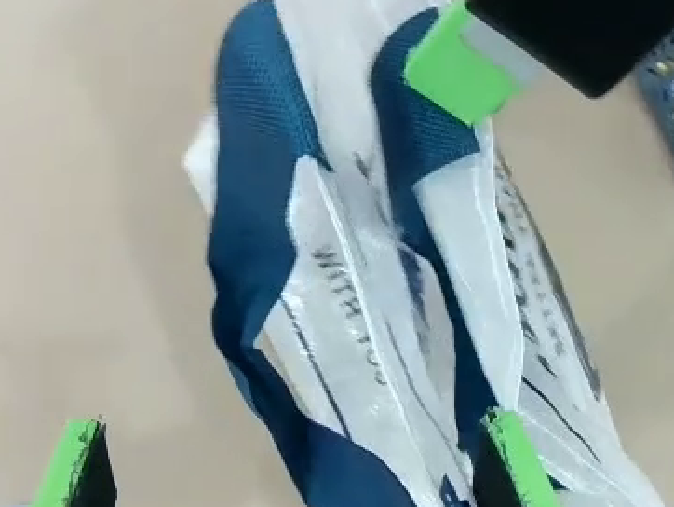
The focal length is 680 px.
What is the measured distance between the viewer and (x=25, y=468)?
1.124ft

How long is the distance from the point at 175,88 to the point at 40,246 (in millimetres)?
125

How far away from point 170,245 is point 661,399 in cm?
35.8

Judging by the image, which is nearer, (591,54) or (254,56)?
(591,54)

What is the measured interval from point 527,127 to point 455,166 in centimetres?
32.2

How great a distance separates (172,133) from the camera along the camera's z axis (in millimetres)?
389

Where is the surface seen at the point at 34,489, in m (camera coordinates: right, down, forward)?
(-0.172, 0.134, 0.343)

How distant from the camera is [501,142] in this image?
1.447ft

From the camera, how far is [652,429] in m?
0.442

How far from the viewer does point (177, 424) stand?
368mm

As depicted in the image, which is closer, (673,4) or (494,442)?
(673,4)

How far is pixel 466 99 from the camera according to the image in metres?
0.139

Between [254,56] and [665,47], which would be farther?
[665,47]

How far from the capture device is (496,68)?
0.130 m

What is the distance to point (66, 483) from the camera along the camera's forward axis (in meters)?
0.111

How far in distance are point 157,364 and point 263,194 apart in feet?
0.826

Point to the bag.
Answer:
(345,246)

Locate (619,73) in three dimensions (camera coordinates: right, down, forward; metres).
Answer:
(0.046, -0.029, 0.100)
